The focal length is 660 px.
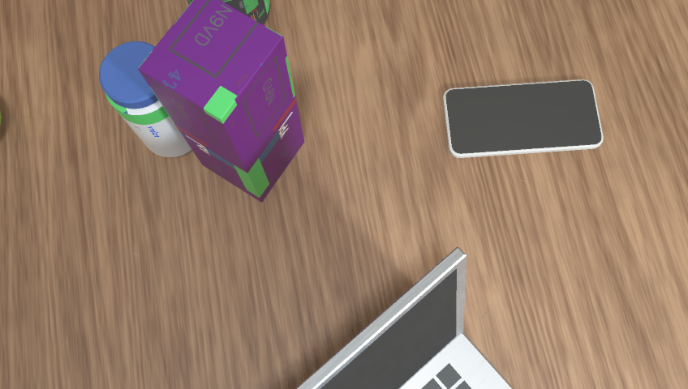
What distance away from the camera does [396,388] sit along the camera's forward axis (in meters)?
0.557

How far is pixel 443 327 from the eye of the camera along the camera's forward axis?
514mm

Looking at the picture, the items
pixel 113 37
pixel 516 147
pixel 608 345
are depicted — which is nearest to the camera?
pixel 608 345

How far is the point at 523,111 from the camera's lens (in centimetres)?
64.8

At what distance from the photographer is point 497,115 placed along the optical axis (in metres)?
0.647

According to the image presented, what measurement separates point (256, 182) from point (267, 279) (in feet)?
0.308

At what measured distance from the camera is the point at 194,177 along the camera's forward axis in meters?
0.643

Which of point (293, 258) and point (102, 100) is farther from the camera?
point (102, 100)

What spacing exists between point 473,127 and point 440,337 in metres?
0.216

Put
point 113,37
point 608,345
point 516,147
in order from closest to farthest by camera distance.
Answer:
point 608,345 < point 516,147 < point 113,37

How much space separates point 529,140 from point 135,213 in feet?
1.261

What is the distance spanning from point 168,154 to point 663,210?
0.472m

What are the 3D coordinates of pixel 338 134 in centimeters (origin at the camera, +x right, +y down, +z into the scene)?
(-0.5, -5.9, 65.3)

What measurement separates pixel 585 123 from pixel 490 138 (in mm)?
94

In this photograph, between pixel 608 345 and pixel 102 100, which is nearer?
pixel 608 345

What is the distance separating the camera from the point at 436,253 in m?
0.618

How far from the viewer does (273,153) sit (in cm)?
58.3

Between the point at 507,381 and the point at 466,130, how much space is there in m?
0.235

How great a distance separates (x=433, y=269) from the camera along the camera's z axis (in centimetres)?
41.1

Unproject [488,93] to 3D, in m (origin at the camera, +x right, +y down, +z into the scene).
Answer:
(0.142, -0.100, 0.654)

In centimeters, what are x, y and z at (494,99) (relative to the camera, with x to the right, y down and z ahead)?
(14.8, -9.4, 65.2)

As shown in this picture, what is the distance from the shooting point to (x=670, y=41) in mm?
676
